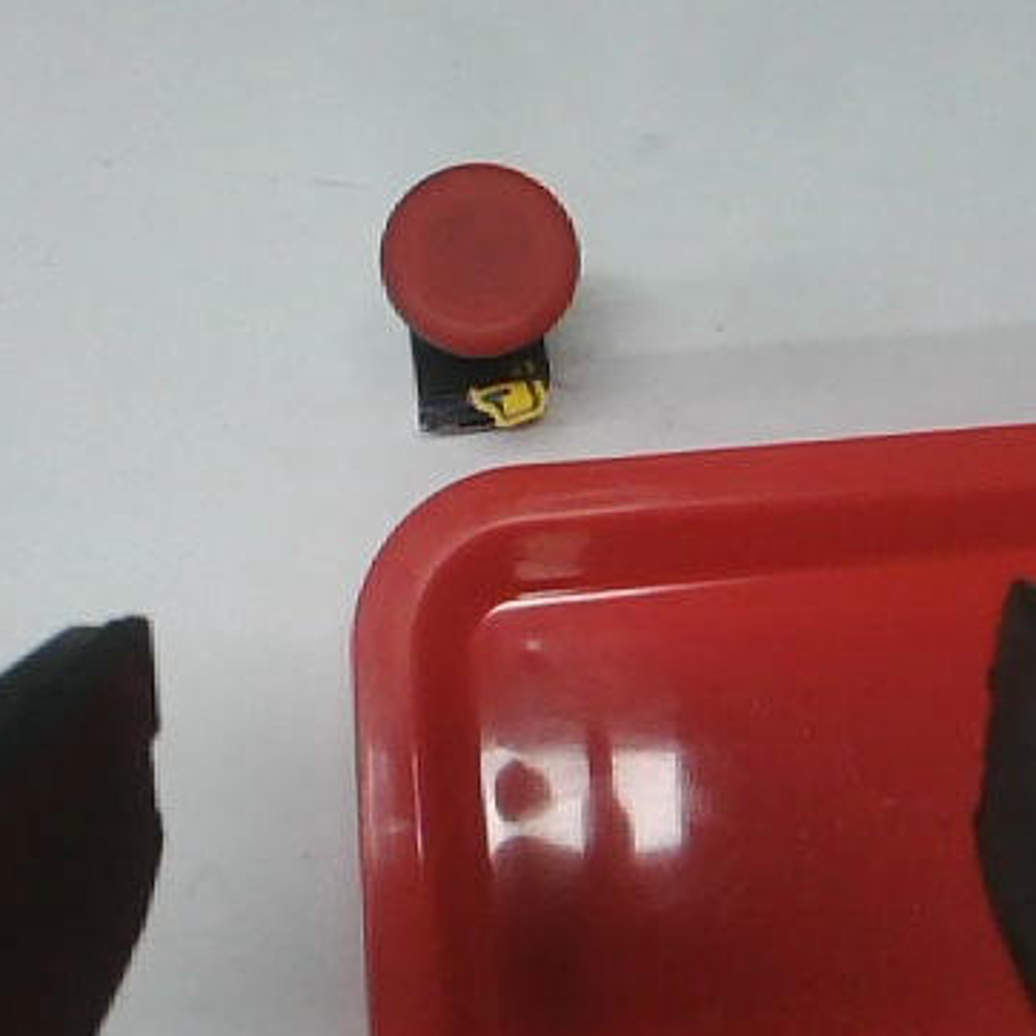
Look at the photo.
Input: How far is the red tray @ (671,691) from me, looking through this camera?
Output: That's 32.1 cm.
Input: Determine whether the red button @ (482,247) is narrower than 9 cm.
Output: yep
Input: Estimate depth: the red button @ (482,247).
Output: 26.9 cm from the camera.
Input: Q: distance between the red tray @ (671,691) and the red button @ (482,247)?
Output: Approximately 11.6 cm.
